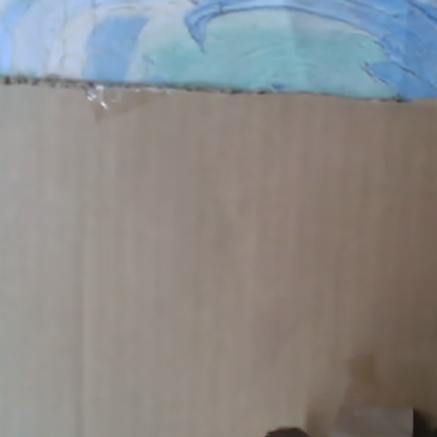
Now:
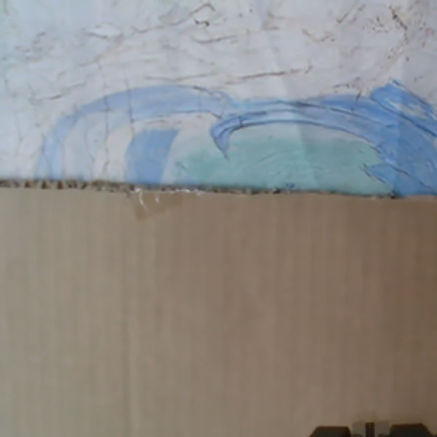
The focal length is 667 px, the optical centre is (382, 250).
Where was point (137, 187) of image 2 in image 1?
[97, 84]
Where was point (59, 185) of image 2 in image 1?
[7, 81]
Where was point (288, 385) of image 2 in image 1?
[268, 324]
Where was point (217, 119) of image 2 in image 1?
[192, 4]
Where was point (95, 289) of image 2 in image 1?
[43, 205]
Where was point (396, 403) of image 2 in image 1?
[395, 347]
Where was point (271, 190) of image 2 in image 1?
[255, 90]
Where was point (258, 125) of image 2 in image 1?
[241, 11]
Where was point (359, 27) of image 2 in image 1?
out of view
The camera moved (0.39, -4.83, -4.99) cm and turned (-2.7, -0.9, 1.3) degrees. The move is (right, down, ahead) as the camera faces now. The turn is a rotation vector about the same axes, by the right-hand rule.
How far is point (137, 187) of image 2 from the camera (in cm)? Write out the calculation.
Same point in image 1: (97, 84)
Lens distortion: small
Corrected for the turn = (97, 84) rotated by (2.7, 0.9, -1.3) degrees = (102, 58)
Shift in y = 58 - 187 = -129 px
Pixels from centre = 58 - 250 = -192 px
Depth = (focal length · move down - pixels from centre · move ahead) / shift = (667 · (-4.83) - (-192) · (-4.99)) / (-129) = (-3221.61 - 958.08) / (-129) = -4179.69 / (-129) = 32.4 cm
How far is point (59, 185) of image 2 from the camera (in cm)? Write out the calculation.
Same point in image 1: (7, 81)
Lens distortion: small
Corrected for the turn = (7, 81) rotated by (2.7, 0.9, -1.3) degrees = (12, 57)
Shift in y = 57 - 185 = -128 px
Pixels from centre = 57 - 250 = -193 px
Depth = (focal length · move down - pixels from centre · move ahead) / shift = (667 · (-4.83) - (-193) · (-4.99)) / (-128) = (-3221.61 - 963.07) / (-128) = -4184.68 / (-128) = 32.7 cm
